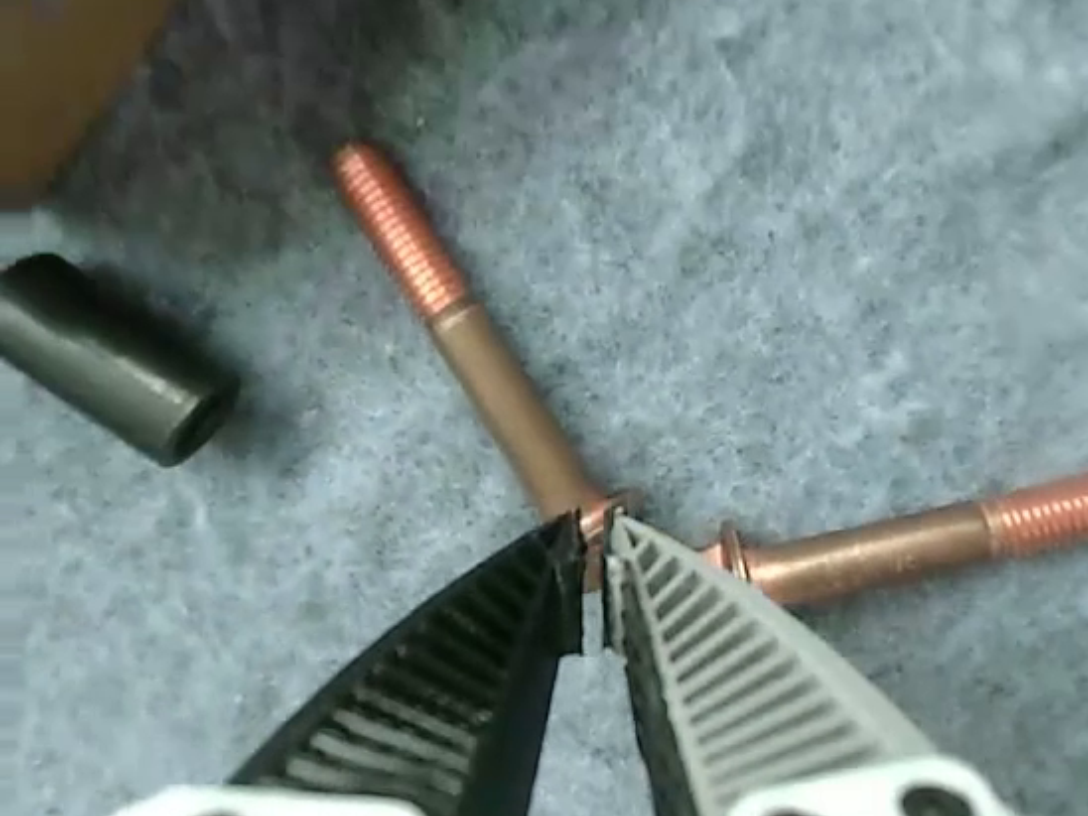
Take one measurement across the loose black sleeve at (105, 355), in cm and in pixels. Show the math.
Physical size ≈ 1.8 cm
Endpoints: (70, 406), (139, 306)
Apparent size = √((139 − 70)² + (406 − 306)²) = 121 px
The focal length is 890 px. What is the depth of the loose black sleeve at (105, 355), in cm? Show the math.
Depth = focal length × physical size ÷ apparent size = 890 × 1.8 ÷ 121 = 13.2 cm
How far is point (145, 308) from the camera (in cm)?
14.5
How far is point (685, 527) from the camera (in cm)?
14.6
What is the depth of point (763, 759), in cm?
8.3
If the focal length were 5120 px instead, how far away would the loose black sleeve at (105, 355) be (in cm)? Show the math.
Depth = focal length × physical size ÷ apparent size = 5120 × 1.8 ÷ 121 = 76.2 cm
